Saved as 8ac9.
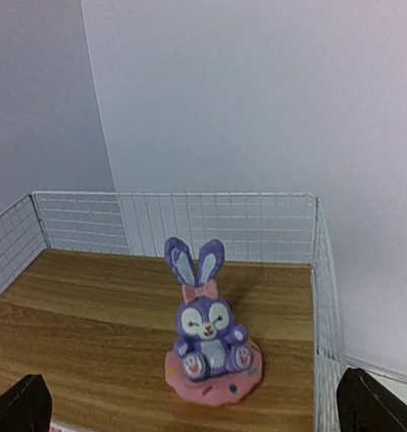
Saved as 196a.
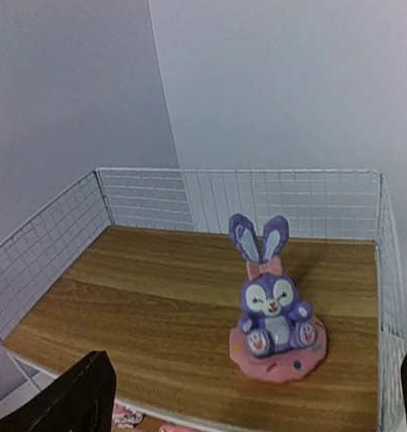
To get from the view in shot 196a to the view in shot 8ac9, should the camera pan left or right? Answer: right
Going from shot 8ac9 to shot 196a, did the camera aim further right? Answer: no
